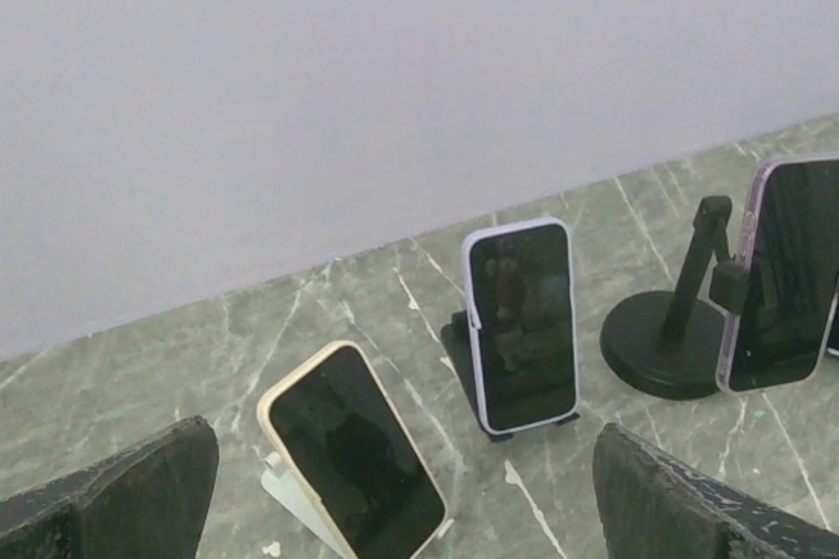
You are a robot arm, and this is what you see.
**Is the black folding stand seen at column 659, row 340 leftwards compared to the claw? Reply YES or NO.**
NO

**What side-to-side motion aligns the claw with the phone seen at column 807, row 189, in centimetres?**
22.0 centimetres right

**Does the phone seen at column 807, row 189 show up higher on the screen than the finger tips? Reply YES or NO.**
YES

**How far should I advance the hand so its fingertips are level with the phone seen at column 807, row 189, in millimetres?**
About 231 millimetres

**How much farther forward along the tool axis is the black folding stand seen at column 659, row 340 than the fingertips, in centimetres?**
About 27.4 centimetres

